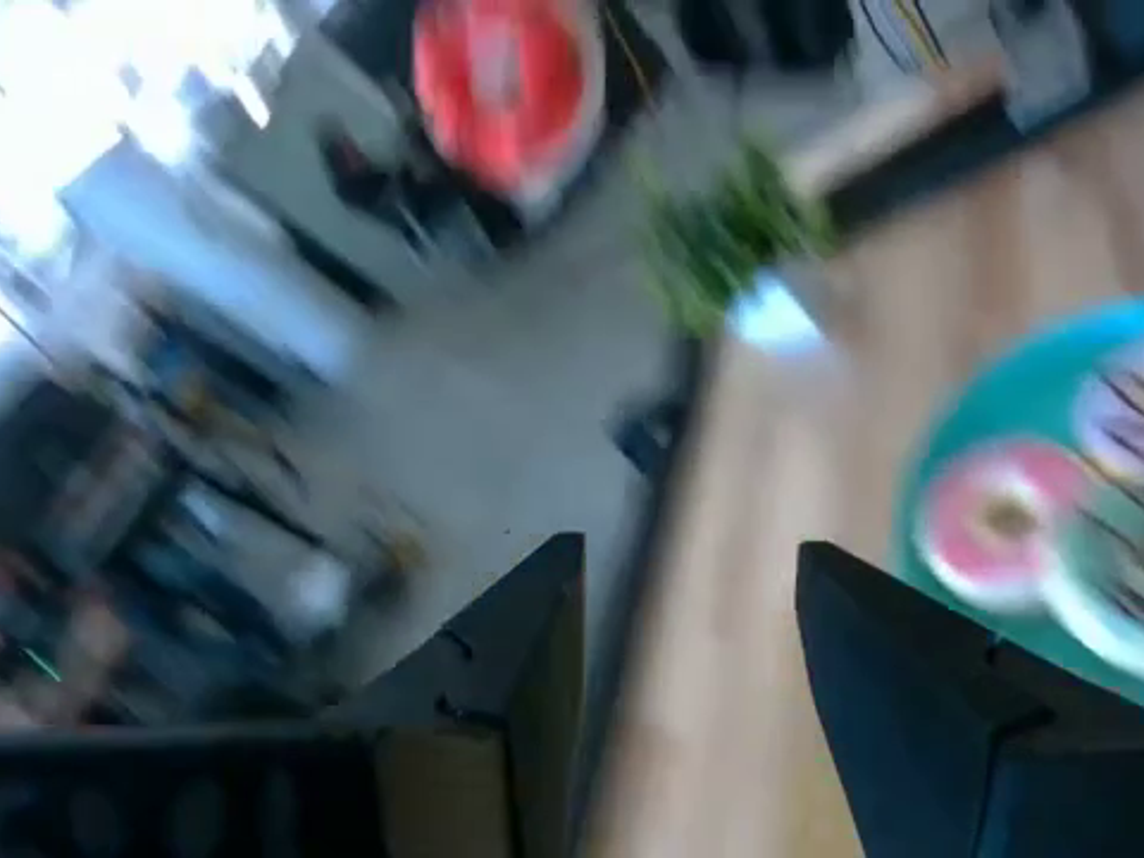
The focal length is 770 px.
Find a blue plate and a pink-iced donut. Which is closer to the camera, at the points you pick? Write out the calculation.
Blue plate: at (1018, 394), depth ≈ 39.6 cm
Pink-iced donut: at (997, 499), depth ≈ 35.5 cm
Compare the depths: 35.5 < 39.6
Closer to the camera: pink-iced donut
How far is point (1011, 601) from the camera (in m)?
0.34
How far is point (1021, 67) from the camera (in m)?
0.55
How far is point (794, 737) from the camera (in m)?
0.40
